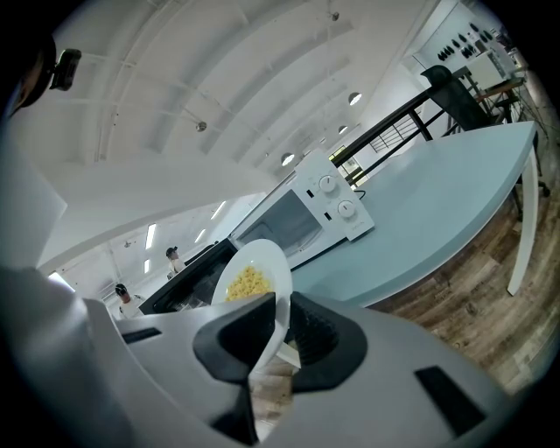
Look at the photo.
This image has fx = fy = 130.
Figure out the depth difference between the spot at column 328, row 125 and the closer spot at column 346, row 256
A. 1921 mm
B. 8765 mm
C. 4103 mm
D. 899 mm
=> C
Identify the one closer to the camera: the spot at column 342, row 286 or the spot at column 252, row 138.
A. the spot at column 252, row 138
B. the spot at column 342, row 286
=> B
Tell which is farther away: the spot at column 334, row 148 or the spot at column 262, row 266.
A. the spot at column 334, row 148
B. the spot at column 262, row 266
=> A
Give me the range from the camera to the spot at column 360, row 230.
A. 316 mm
B. 177 mm
C. 55 mm
D. 99 mm
=> A
